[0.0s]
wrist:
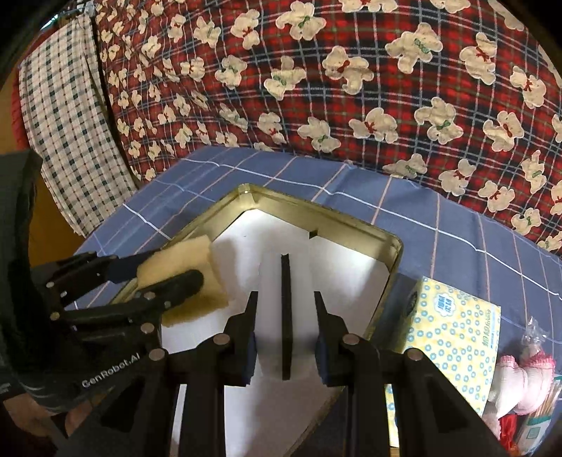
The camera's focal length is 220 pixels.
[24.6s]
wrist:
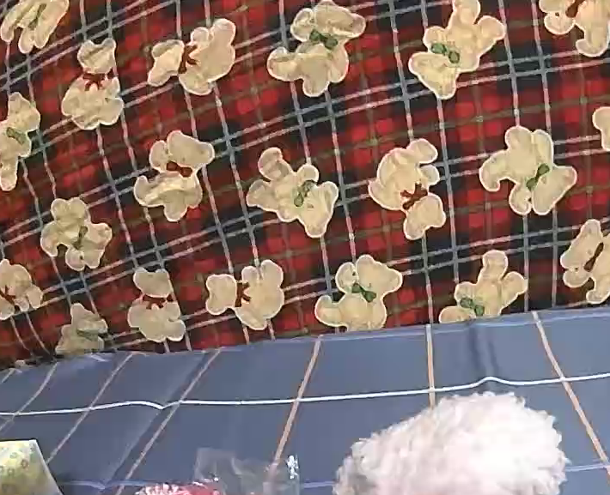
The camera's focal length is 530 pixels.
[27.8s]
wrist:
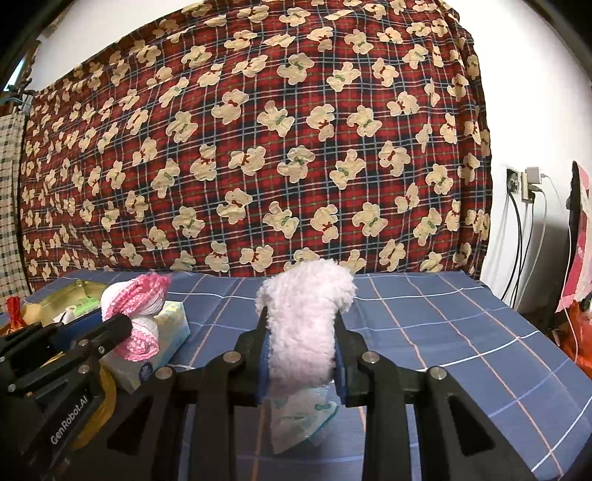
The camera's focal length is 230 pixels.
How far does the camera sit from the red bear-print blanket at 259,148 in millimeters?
403 mm.
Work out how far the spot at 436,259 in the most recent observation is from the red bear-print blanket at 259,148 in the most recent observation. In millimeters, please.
472 mm.
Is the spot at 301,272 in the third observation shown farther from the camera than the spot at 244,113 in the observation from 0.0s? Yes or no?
No.
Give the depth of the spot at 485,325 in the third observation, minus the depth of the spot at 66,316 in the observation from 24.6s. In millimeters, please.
-221 mm.
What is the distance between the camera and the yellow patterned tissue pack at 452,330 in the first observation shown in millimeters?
107 mm.
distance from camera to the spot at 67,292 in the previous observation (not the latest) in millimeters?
469 mm.
